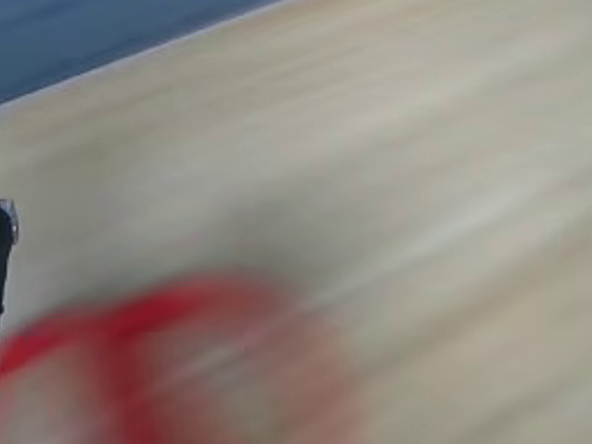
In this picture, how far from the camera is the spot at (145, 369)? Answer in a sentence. The spot at (145, 369) appears at a camera distance of 9.0 inches.
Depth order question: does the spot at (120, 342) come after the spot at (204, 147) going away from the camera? No.
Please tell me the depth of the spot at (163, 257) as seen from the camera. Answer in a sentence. The photo places the spot at (163, 257) at a depth of 9.7 inches.
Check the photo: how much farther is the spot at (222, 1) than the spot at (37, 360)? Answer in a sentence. In this image, the spot at (222, 1) is behind the spot at (37, 360) by roughly 2.5 inches.
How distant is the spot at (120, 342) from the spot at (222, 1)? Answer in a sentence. distance from the spot at (222, 1) to the spot at (120, 342) is roughly 4.7 inches
